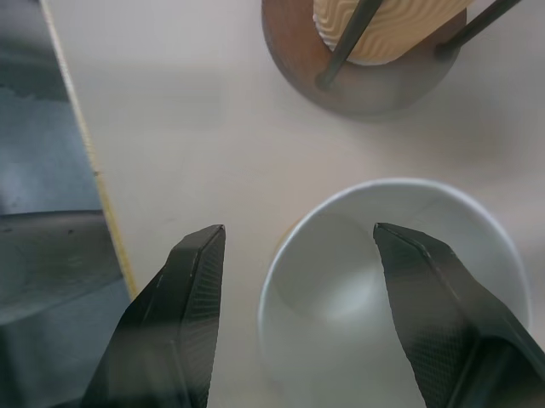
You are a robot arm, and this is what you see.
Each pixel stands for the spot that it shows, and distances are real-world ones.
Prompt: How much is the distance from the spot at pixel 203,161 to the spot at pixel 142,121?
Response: The 3D distance between the spot at pixel 203,161 and the spot at pixel 142,121 comes to 36 mm.

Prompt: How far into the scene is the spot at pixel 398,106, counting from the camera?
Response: The range from the camera to the spot at pixel 398,106 is 181 mm.

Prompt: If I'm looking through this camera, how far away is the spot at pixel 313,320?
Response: The spot at pixel 313,320 has a depth from the camera of 161 mm.

